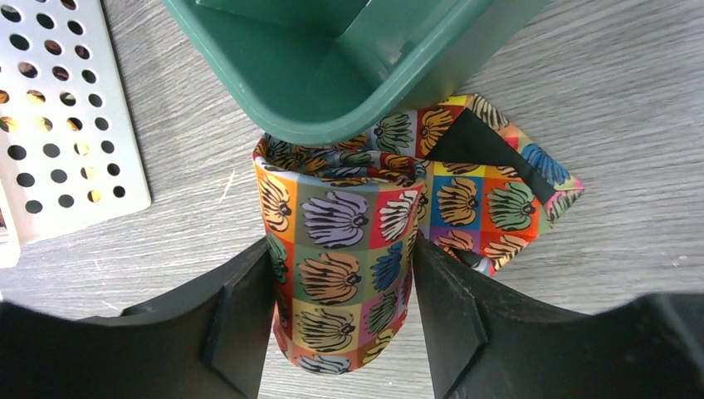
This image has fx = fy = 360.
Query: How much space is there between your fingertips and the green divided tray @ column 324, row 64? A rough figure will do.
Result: Close to 72 millimetres.
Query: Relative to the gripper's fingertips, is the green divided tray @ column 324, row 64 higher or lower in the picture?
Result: The green divided tray @ column 324, row 64 is higher in the picture.
